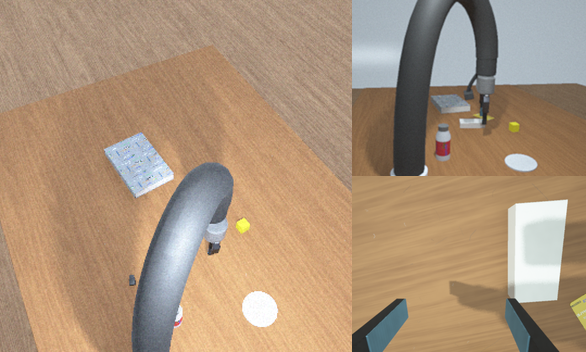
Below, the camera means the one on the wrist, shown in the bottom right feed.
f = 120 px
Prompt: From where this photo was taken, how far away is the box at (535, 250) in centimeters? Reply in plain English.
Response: 11 cm from the camera.

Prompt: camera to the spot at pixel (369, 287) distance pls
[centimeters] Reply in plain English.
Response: That's 14 cm.

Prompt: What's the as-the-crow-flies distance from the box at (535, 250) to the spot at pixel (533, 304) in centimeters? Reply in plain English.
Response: Around 8 cm.

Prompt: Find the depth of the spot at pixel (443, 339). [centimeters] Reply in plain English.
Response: It's 16 cm away.

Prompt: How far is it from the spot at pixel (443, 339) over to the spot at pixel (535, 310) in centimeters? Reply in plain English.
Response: Estimated: 13 cm.

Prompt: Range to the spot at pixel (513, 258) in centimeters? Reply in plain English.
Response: About 12 cm from the camera.

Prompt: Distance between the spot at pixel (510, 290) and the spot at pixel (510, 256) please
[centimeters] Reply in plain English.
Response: Around 4 cm, point to point.

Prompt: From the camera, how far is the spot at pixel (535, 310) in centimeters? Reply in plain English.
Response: That's 15 cm.

